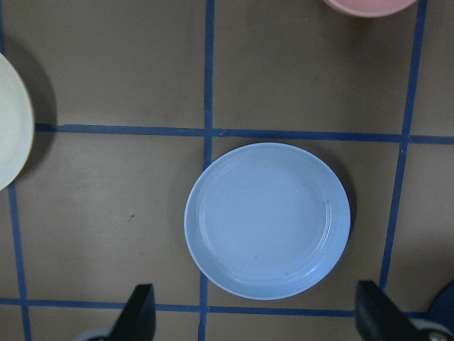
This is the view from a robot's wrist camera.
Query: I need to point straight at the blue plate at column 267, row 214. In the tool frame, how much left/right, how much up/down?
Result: Right 3.7 centimetres, then down 2.8 centimetres
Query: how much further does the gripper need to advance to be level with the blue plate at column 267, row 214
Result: 26.0 centimetres
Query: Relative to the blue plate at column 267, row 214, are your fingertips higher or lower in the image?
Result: Lower
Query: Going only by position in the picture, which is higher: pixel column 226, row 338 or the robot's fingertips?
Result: The robot's fingertips
